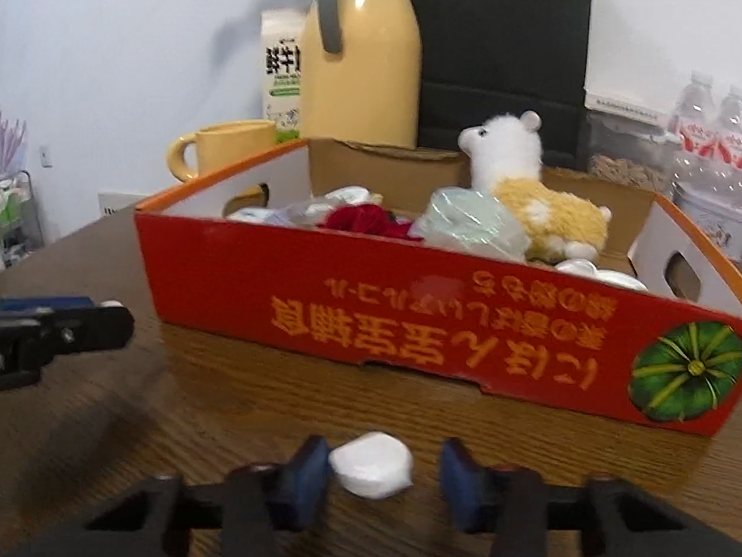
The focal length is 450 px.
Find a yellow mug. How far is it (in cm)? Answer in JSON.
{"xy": [224, 144], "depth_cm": 42.0}
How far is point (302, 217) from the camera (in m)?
0.252
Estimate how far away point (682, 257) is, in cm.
25.6
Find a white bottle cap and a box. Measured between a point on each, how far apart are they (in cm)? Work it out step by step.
White bottle cap: pixel (373, 465), depth: about 15.4 cm
Box: pixel (533, 333), depth: about 18.0 cm
Gap in the image plane: about 8.1 cm
Depth gap = 18.0 - 15.4 = 2.6 cm
Total distance = sqrt(gap in the image plane^2 + depth gap^2) = sqrt(8.1^2 + 2.6^2) = 8.5 cm
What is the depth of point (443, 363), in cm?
20.3
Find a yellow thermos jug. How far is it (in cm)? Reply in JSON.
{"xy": [360, 35], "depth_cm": 38.0}
